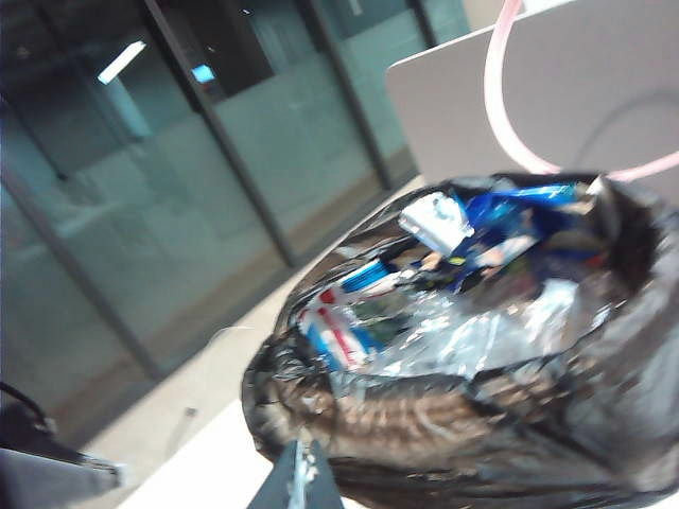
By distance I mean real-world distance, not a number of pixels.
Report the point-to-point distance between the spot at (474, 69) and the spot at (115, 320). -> 2.498 meters
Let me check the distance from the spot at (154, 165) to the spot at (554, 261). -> 2.769 meters
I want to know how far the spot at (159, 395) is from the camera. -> 2.578 meters
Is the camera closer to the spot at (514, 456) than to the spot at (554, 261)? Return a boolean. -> true
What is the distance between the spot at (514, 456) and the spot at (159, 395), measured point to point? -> 2.689 meters
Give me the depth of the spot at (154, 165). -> 2.757 meters
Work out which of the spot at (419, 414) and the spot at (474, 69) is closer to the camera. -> the spot at (419, 414)
